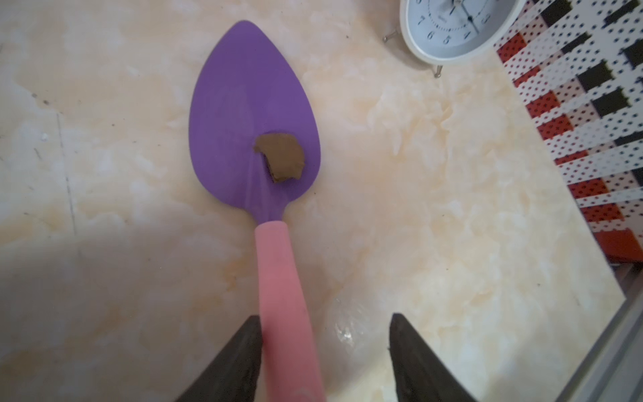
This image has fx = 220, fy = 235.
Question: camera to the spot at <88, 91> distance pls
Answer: 5 in

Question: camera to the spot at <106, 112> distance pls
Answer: 5 in

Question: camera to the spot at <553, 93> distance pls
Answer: 11 in

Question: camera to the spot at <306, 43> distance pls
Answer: 7 in

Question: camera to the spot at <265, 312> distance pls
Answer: 4 in

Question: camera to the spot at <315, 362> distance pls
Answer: 4 in

